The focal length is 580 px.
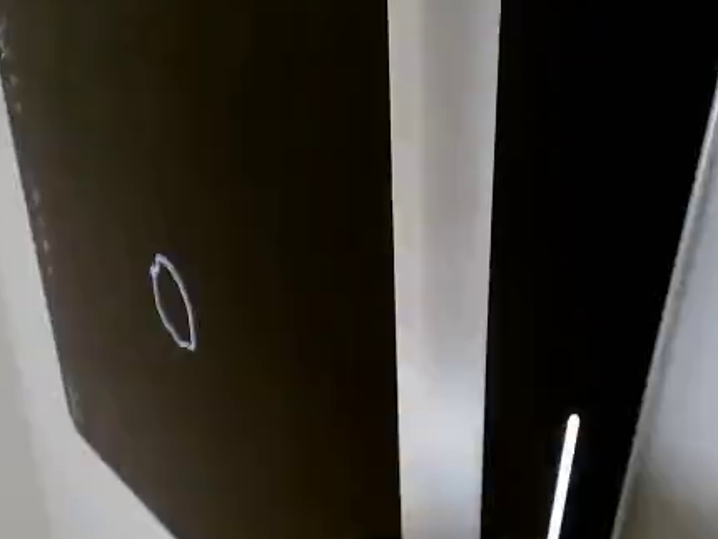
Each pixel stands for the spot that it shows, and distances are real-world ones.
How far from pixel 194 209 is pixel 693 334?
13.0 cm

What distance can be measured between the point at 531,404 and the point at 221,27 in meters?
0.110

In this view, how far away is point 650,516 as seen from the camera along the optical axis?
11.6 centimetres

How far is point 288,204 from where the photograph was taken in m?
0.137

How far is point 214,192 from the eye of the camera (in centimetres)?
16.0

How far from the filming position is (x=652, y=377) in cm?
10.9

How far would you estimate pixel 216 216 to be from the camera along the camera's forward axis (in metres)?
0.163

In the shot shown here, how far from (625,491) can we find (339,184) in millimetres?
87

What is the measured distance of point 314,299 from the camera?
0.454 feet

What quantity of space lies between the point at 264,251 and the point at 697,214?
95 millimetres

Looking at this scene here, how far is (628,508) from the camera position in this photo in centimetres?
11.8

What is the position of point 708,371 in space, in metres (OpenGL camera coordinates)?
(0.061, -0.018, -0.103)

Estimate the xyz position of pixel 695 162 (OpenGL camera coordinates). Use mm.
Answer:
(52, 16, -93)

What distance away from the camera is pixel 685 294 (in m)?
0.103

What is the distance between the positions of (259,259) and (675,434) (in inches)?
3.99

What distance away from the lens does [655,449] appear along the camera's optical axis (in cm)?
11.2

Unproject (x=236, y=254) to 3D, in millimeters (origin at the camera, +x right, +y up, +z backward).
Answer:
(-34, 4, -159)

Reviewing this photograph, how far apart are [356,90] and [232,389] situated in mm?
105
